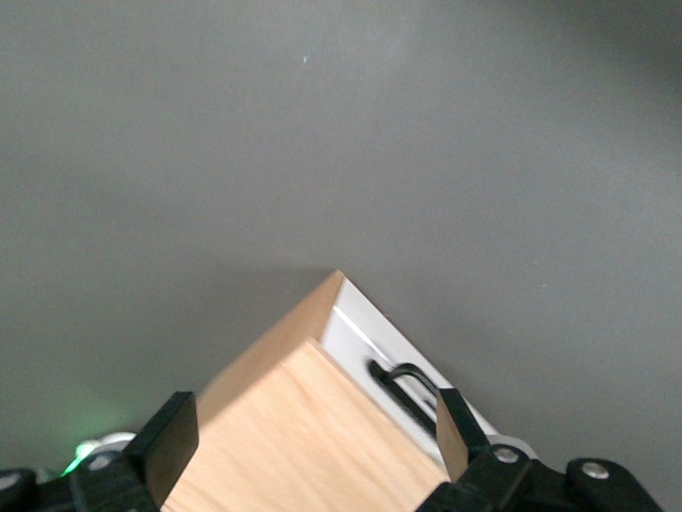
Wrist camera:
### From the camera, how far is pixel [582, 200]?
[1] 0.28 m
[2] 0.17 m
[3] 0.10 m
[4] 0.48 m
4

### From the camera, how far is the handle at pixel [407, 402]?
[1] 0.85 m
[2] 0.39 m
2

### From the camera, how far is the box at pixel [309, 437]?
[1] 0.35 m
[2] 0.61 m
1

